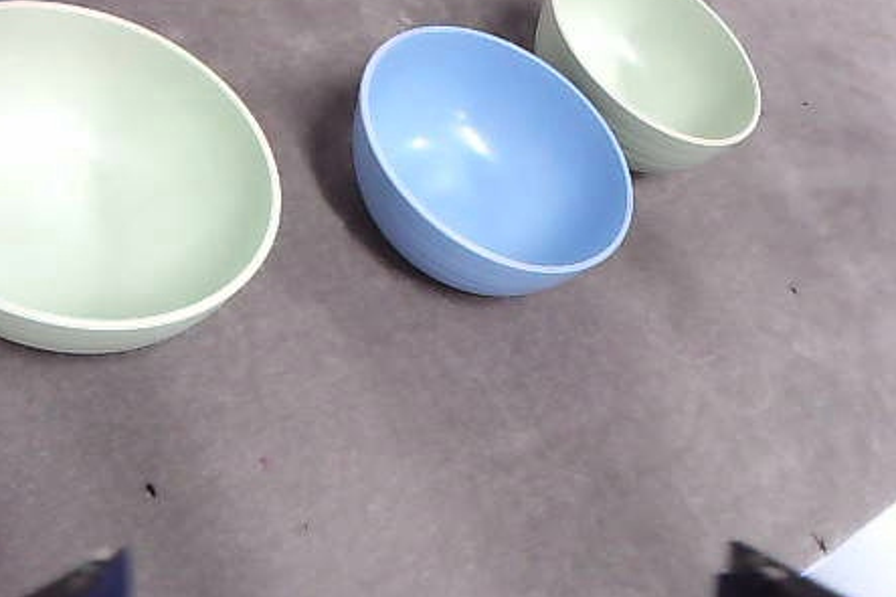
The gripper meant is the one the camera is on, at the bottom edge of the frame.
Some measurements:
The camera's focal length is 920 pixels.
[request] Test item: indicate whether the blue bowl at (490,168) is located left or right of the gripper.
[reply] Confirmed: right.
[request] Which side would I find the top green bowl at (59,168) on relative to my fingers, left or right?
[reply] Left.
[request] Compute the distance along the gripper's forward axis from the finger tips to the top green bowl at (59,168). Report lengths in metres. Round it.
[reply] The top green bowl at (59,168) is 0.26 metres ahead.
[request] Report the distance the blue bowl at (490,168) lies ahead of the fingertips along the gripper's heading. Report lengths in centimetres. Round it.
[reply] Roughly 36 centimetres.
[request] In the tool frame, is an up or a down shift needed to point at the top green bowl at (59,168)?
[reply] To aim directly at the top green bowl at (59,168), the end effector must shift, in its own frame, up.
